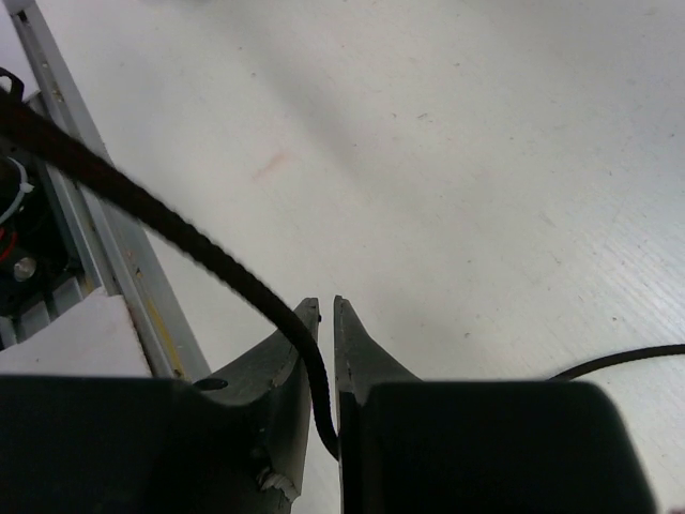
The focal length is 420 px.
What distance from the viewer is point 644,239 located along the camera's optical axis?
216 mm

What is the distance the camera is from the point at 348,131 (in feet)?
0.941

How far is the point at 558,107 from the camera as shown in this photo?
0.829 feet

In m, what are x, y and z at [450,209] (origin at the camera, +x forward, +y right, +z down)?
(0.249, 0.064, -0.032)

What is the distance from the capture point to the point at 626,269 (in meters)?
0.214

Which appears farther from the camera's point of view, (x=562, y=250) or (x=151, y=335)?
(x=151, y=335)

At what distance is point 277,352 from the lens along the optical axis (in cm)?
9.4

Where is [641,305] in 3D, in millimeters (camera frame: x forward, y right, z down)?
(206, 149, 21)

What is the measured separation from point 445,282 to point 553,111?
0.126 metres

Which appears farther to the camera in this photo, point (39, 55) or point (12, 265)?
point (39, 55)

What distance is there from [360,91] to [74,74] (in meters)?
0.288

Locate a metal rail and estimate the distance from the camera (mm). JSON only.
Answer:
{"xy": [96, 215], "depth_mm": 341}

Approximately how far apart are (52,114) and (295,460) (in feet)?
1.440

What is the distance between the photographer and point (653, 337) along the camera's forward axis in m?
0.201

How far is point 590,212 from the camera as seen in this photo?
0.228 metres

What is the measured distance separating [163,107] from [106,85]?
0.255 ft

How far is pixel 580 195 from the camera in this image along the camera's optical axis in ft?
0.761

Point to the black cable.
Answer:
[161, 220]

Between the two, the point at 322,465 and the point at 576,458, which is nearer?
the point at 576,458
